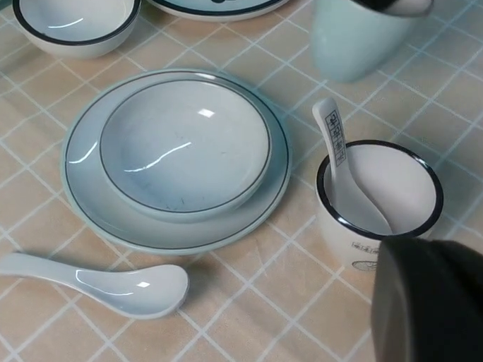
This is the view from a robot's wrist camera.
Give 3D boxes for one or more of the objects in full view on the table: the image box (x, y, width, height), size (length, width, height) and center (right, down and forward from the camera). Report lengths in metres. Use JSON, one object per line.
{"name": "light blue plate", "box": [61, 69, 231, 186], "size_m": [0.172, 0.153, 0.017], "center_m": [-0.057, -0.010, 0.499]}

